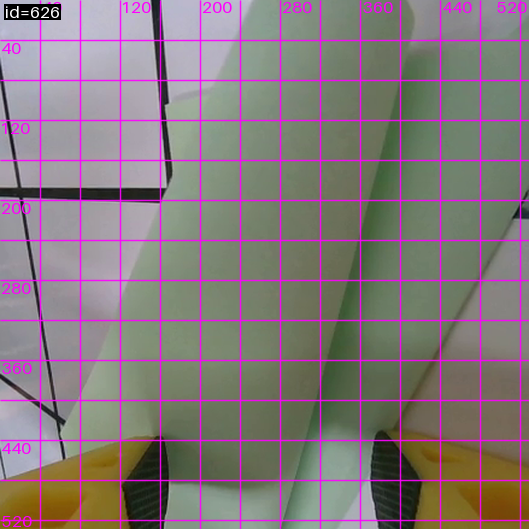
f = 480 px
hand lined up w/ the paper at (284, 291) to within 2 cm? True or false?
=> False.
